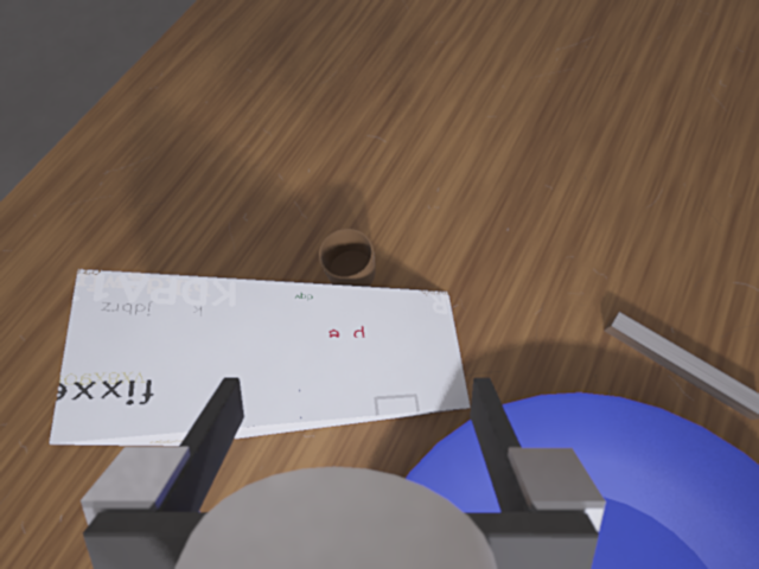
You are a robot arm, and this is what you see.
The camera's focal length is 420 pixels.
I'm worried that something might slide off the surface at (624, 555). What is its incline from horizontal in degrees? 0
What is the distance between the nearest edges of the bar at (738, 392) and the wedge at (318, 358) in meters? 0.093
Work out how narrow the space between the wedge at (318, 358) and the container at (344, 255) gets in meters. 0.007
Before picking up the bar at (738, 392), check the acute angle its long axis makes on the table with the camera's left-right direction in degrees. 37
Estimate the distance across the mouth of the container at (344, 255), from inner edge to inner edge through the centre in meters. 0.032
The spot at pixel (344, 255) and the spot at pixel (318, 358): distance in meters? 0.093
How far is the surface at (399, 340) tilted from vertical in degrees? 61
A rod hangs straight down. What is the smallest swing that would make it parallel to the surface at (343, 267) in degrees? 90
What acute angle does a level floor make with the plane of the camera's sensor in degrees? 22
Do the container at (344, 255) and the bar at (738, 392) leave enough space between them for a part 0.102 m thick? Yes.
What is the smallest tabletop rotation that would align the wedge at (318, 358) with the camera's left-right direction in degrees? 7
